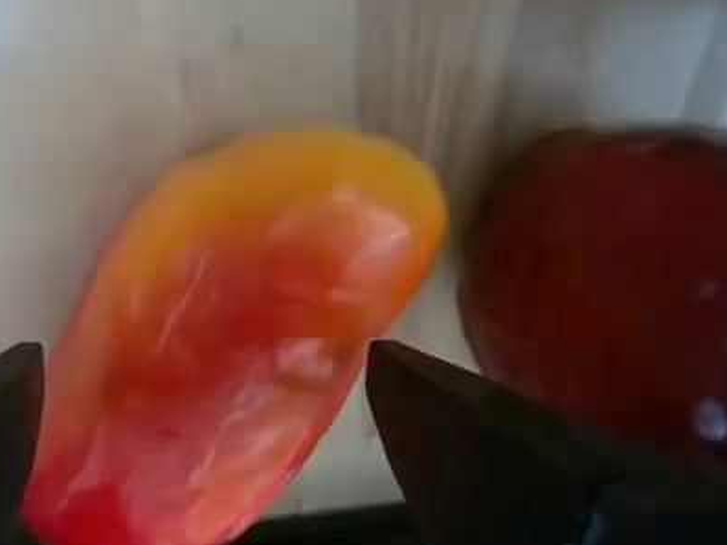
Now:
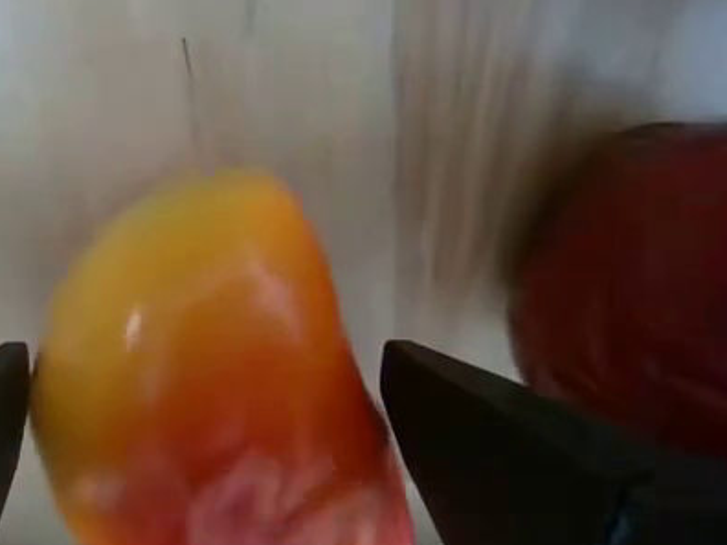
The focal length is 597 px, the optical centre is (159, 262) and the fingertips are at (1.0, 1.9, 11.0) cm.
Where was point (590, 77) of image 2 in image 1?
[525, 87]
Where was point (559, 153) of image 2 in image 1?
[499, 153]
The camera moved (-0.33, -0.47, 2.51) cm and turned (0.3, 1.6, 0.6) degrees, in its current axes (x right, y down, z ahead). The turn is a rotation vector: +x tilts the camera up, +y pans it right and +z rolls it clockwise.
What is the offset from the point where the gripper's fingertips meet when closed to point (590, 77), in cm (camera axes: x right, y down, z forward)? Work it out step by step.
In image 1: (525, 87)
Lens distortion: small
With the camera's turn undone = (525, 87) rotated by (-0.3, -1.6, -0.6) degrees = (500, 90)
Shift in x = 500 - 590 = -90 px
Pixels from centre = 500 - 159 = 341 px
Depth = (focal length · move right - pixels from centre · move ahead) / shift = (597 · (-0.33) - 341 · 2.51) / (-90) = (-197.01 - 855.91) / (-90) = -1052.92 / (-90) = 11.7 cm
Right of the camera ≈ 8.6 cm
Down from the camera ≈ -3.7 cm
From the fingertips = (right, down, depth) - fingertips = (8.6, -3.7, 11.7) - (1.0, 1.9, 11.0) = (7.6, -5.6, 0.7) cm
Between the fingers? no
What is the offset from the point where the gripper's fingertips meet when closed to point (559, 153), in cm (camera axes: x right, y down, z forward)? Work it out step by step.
In image 1: (499, 153)
Lens distortion: small
With the camera's turn undone = (499, 153) rotated by (-0.3, -1.6, -0.6) degrees = (476, 154)
Shift in x = 476 - 559 = -83 px
Pixels from centre = 476 - 159 = 317 px
Depth = (focal length · move right - pixels from centre · move ahead) / shift = (597 · (-0.33) - 317 · 2.51) / (-83) = (-197.01 - 795.67) / (-83) = -992.68 / (-83) = 12.0 cm
Right of the camera = (x - centre x) · depth / focal length = (559 - 159) · 12.0 / 597 = 8.0 cm
Down from the camera = (y - centre y) · depth / focal length = (153 - 262) · 12.0 / 597 = -2.2 cm
From the fingertips = (right, down, depth) - fingertips = (8.0, -2.2, 12.0) - (1.0, 1.9, 11.0) = (7.0, -4.1, 1.0) cm
Between the fingers? no
